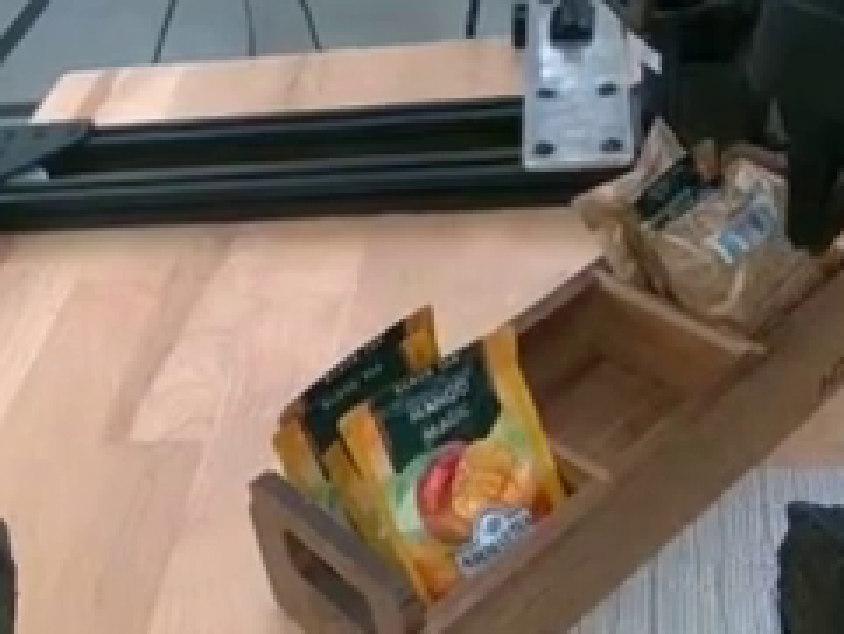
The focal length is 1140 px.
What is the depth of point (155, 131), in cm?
62.2
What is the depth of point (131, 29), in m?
2.90
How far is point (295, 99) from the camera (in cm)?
66.0
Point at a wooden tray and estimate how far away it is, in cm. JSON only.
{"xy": [604, 366], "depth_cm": 42.7}
